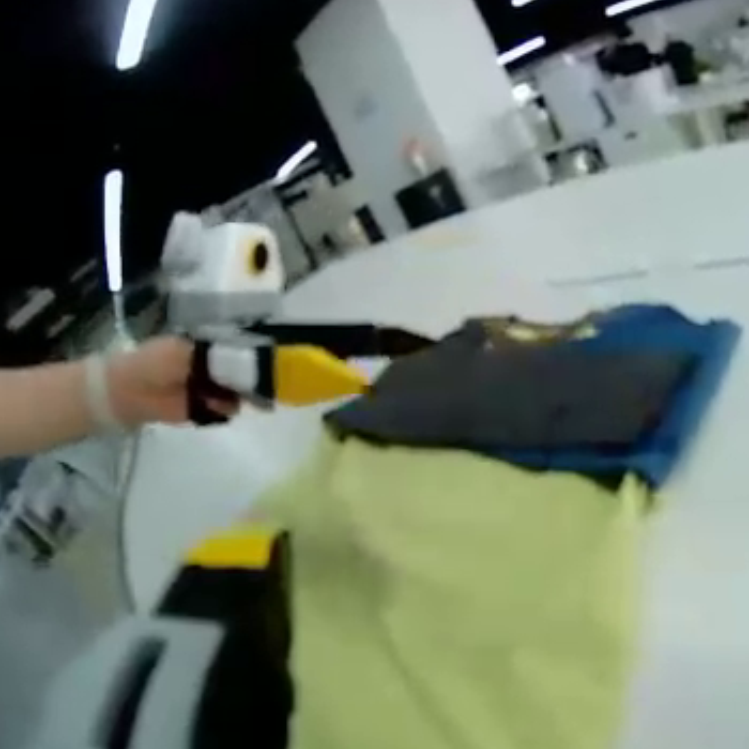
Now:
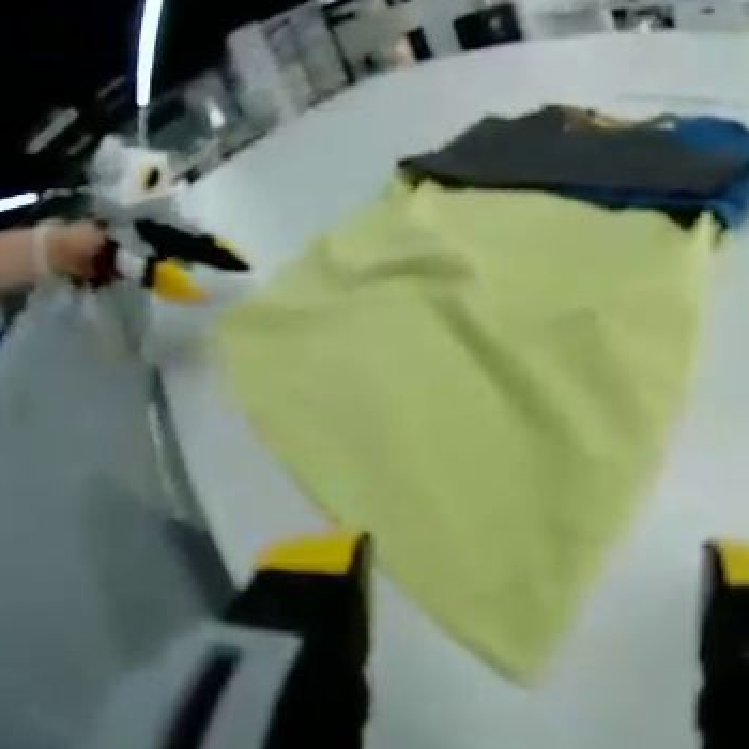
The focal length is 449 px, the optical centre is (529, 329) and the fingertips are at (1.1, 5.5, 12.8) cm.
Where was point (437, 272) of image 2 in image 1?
[361, 574]
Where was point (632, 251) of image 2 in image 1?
[557, 534]
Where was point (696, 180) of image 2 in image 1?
[620, 421]
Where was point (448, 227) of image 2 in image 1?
[374, 508]
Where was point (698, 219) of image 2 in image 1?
[623, 483]
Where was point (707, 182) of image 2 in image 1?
[632, 422]
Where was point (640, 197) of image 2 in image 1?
[560, 457]
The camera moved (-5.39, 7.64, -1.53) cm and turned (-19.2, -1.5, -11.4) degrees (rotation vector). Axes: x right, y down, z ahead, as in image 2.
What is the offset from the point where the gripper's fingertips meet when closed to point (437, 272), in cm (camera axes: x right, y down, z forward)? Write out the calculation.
Same point in image 1: (361, 574)
Lens distortion: too large to triangulate
Depth ≈ 27.5 cm
Right of the camera ≈ -5.8 cm
Down from the camera ≈ -3.6 cm
Offset = (right, down, depth) − fingertips = (-5.8, -3.6, 27.5) − (1.1, 5.5, 12.8) = (-6.9, -9.1, 14.7) cm
Between the fingers? no
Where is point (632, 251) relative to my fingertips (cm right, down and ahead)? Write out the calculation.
Same point in image 1: (557, 534)
Lens distortion: too large to triangulate
Depth ≈ 24.5 cm
Right of the camera ≈ 5.8 cm
Down from the camera ≈ -4.4 cm
Offset = (right, down, depth) − fingertips = (5.8, -4.4, 24.5) − (1.1, 5.5, 12.8) = (4.7, -9.9, 11.7) cm
Between the fingers? no
